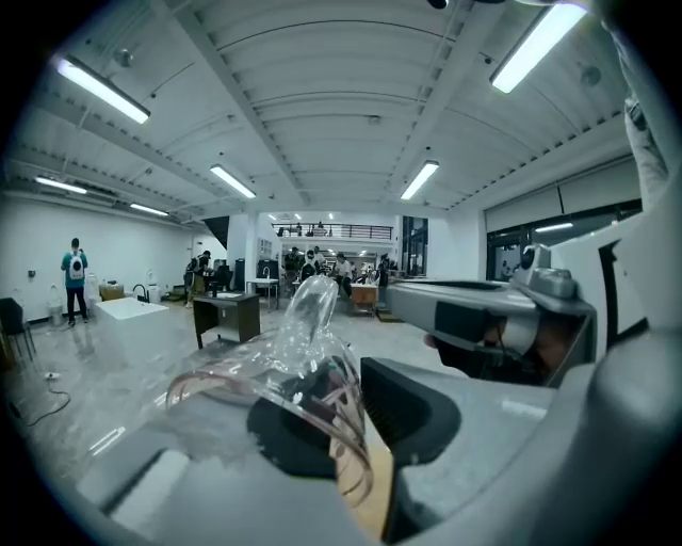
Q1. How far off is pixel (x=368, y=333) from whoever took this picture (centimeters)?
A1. About 272.3 cm.

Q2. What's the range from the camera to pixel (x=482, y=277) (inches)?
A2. About 102.9 in.

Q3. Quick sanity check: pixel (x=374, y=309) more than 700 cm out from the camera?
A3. No.

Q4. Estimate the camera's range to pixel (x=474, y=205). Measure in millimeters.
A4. About 2593 mm.

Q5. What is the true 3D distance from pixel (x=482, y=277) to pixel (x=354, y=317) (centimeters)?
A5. About 281.2 cm.

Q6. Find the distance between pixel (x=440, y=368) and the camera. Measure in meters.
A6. About 1.625 m.

